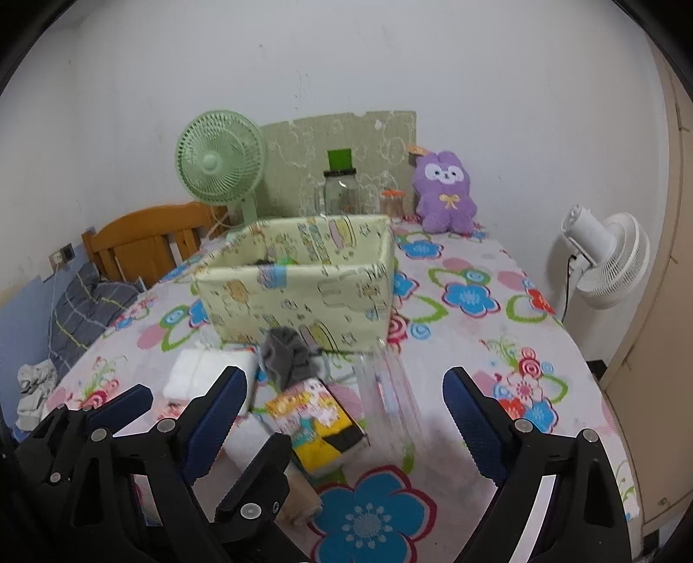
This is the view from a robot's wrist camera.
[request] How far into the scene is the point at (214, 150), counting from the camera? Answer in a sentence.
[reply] The point at (214, 150) appears at a camera distance of 0.426 meters.
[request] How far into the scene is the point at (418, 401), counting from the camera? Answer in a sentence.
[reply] The point at (418, 401) appears at a camera distance of 0.208 meters.
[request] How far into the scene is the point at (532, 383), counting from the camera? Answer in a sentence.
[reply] The point at (532, 383) appears at a camera distance of 0.198 meters.
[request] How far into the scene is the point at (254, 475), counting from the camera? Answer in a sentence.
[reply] The point at (254, 475) appears at a camera distance of 0.076 meters.
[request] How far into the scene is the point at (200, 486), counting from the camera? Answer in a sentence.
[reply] The point at (200, 486) appears at a camera distance of 0.145 meters.
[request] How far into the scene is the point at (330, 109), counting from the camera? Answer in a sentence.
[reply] The point at (330, 109) appears at a camera distance of 0.554 meters.
